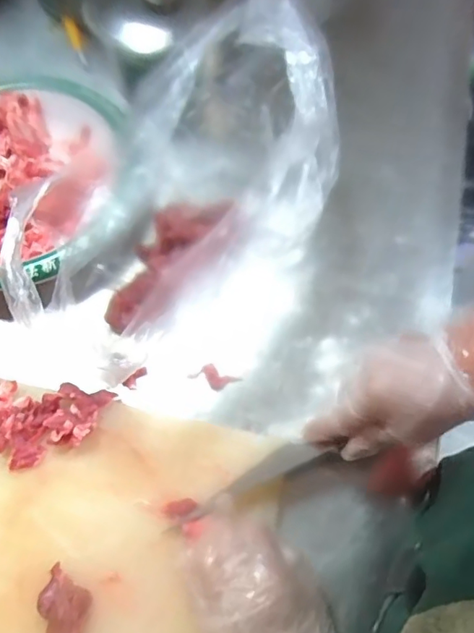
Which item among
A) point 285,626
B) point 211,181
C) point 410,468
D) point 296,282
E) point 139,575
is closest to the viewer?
point 285,626

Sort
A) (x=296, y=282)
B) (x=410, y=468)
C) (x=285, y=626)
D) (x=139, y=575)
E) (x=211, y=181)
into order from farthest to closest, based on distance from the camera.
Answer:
1. (x=211, y=181)
2. (x=296, y=282)
3. (x=410, y=468)
4. (x=139, y=575)
5. (x=285, y=626)

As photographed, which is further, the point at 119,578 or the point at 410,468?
the point at 410,468

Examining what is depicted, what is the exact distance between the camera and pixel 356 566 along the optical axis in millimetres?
411

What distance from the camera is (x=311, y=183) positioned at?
17.94 inches

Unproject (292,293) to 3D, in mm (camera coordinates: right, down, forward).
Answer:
(52, -22, 502)

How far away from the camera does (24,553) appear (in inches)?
16.08

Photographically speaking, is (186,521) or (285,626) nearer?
(285,626)

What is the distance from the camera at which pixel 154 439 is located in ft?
1.45

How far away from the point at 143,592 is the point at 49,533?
0.09m

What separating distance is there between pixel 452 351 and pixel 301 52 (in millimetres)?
247

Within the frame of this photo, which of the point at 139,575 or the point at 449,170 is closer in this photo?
the point at 139,575

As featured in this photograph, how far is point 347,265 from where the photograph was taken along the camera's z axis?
1.707 feet

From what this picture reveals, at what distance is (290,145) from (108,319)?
225mm

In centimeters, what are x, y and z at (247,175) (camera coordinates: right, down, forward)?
(1.1, -15.0, 56.2)

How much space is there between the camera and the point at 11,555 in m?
0.41

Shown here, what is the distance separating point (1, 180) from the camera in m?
0.50

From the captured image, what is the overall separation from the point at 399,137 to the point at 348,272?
0.741 ft

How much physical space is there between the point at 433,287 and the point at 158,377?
276 mm

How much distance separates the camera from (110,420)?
446 mm

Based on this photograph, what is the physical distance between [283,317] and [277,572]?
22.6cm

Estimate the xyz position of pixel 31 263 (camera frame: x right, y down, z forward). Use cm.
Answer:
(-19.3, -4.9, 48.2)

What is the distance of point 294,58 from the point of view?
0.40m
